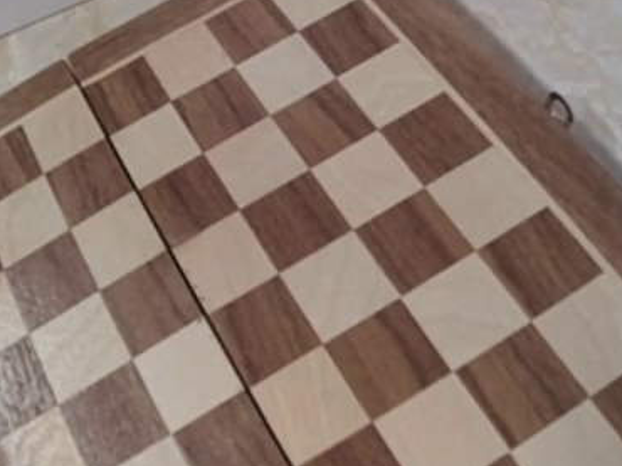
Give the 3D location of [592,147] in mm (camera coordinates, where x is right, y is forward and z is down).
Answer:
(109, 324, -33)

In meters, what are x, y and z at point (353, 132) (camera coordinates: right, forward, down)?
(0.016, 0.316, -0.037)

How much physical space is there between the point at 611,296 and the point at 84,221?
19.0cm

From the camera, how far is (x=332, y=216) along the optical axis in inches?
11.82

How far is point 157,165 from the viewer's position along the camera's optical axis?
0.324 m

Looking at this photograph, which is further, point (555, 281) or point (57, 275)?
point (57, 275)

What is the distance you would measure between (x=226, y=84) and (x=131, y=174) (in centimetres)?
5.2

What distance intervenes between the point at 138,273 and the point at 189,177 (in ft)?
0.137

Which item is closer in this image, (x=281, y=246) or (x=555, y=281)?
(x=555, y=281)

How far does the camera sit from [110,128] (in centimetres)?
33.7

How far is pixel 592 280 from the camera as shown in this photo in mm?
273

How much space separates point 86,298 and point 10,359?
35 millimetres

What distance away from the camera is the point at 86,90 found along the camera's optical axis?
0.349 meters

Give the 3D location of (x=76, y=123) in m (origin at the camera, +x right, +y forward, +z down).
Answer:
(-0.096, 0.341, -0.044)

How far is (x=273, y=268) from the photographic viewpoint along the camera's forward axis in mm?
294

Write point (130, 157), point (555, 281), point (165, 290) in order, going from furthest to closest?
point (130, 157) > point (165, 290) > point (555, 281)

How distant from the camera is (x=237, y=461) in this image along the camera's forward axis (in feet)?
0.866

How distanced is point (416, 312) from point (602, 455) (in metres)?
0.074

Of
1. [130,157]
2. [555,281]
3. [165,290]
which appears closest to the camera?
[555,281]

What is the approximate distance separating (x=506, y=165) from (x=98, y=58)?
0.178 m

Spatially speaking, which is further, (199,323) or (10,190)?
(10,190)

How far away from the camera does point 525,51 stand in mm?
351

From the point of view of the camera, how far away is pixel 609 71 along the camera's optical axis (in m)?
0.339
